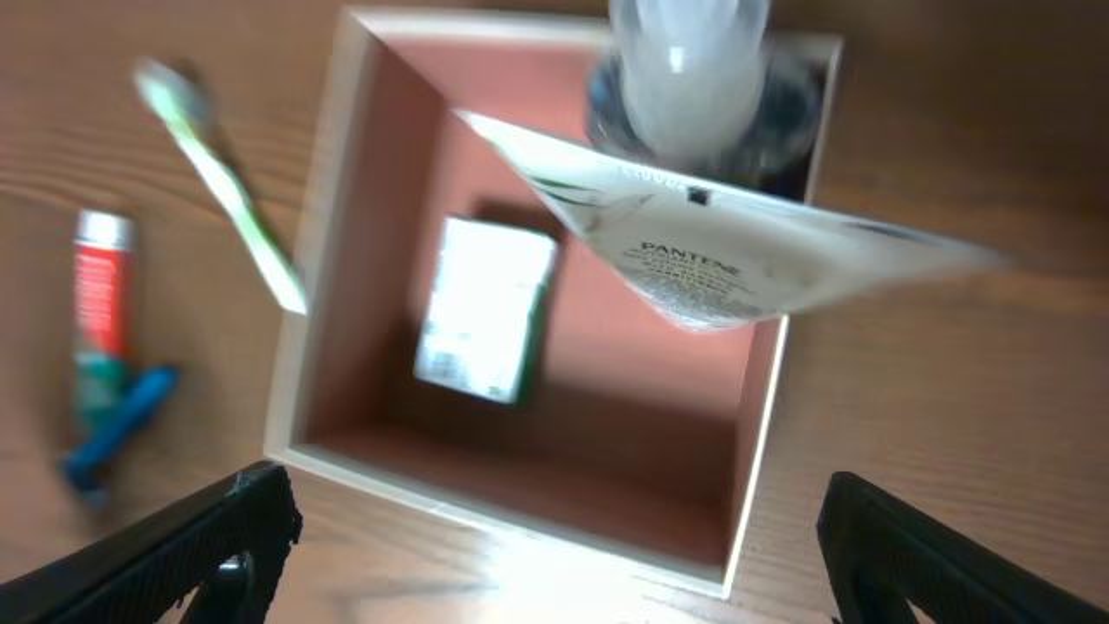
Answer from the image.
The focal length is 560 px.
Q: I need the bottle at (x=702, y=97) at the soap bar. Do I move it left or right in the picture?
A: left
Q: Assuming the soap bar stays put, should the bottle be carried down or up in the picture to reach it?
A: down
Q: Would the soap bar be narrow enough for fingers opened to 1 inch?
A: nope
